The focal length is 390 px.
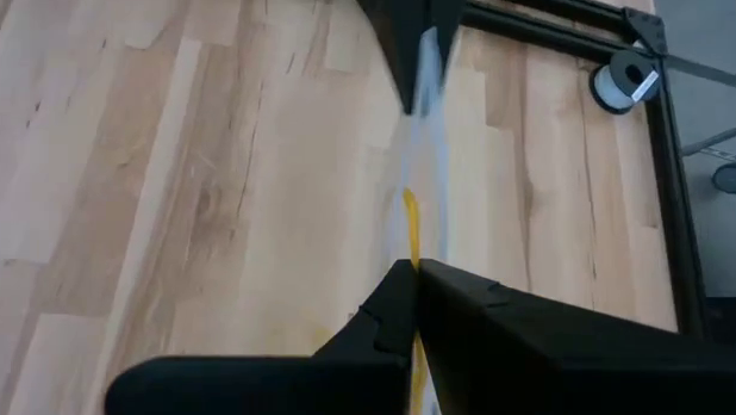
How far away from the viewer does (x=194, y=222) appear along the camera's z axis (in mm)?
314

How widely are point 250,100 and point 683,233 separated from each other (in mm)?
479

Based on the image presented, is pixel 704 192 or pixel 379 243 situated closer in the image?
pixel 379 243

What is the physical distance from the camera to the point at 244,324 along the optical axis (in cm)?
30.3

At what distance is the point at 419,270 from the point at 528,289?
0.315m

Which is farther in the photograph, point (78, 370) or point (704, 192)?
point (704, 192)

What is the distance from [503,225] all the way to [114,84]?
0.375 meters

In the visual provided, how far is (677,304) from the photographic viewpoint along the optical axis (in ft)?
1.338

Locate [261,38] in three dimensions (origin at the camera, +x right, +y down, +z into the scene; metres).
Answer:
(-0.103, -0.162, 0.372)

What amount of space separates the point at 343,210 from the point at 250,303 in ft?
0.361

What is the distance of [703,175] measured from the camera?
1466 millimetres

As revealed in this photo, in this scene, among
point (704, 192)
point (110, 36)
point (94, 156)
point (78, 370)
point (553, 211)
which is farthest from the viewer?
point (704, 192)

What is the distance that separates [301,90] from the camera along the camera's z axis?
0.369 metres

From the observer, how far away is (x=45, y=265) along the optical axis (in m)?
0.282

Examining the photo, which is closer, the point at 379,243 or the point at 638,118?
the point at 379,243

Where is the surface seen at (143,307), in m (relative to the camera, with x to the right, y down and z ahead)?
(-0.169, 0.075, 0.290)

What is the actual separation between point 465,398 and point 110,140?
0.348 meters

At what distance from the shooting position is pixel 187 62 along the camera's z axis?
0.348 meters

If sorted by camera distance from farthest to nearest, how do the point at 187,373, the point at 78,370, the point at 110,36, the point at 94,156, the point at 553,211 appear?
the point at 553,211
the point at 110,36
the point at 94,156
the point at 78,370
the point at 187,373

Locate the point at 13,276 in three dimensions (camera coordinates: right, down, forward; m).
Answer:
(-0.252, 0.049, 0.276)

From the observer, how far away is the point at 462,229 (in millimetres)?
371

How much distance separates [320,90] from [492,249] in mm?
227

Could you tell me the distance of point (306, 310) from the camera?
1.041 feet
